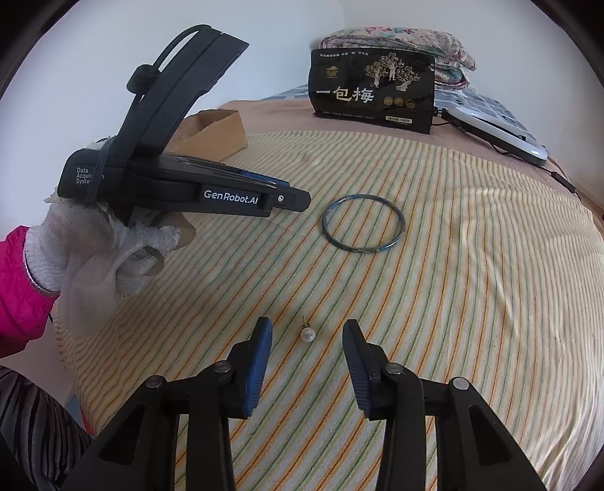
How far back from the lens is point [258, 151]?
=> 31.6 cm
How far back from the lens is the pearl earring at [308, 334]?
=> 13.5 cm
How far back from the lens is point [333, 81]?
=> 33.0 cm
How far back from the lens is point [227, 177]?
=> 10.1 cm
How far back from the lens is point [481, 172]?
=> 21.9 cm
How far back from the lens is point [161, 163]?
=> 8.4 cm
